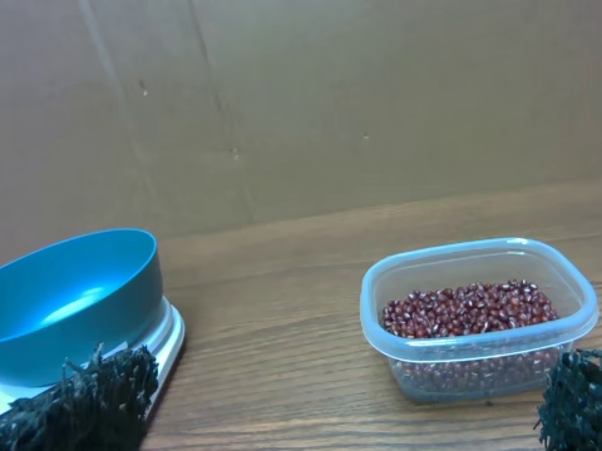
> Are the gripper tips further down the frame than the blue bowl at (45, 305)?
Yes.
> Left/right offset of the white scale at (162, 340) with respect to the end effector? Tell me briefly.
Maybe 7.0in left.
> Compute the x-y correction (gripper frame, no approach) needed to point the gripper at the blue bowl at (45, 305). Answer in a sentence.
Go 12.1in left and 6.6in down.
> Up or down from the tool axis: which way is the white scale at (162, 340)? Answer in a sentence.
Move the gripper down.
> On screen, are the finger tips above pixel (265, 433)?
Yes.
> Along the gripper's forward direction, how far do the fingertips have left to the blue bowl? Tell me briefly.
Estimated 10.0in.
